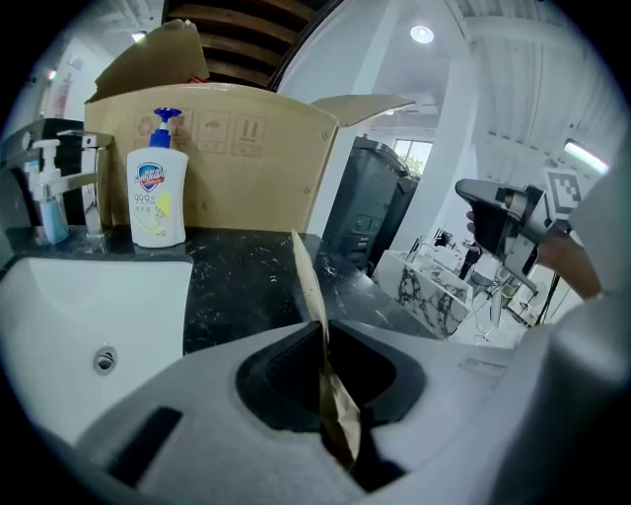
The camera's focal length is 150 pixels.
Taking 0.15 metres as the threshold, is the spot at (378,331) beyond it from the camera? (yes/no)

no

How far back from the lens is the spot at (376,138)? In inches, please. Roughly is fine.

I'd estimate 186 inches.

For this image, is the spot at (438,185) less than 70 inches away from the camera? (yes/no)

yes

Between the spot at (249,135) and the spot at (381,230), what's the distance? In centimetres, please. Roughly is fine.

Looks like 129 centimetres.

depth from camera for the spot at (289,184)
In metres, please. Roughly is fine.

Maybe 0.29 metres.

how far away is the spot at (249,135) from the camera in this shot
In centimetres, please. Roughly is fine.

Around 20 centimetres.

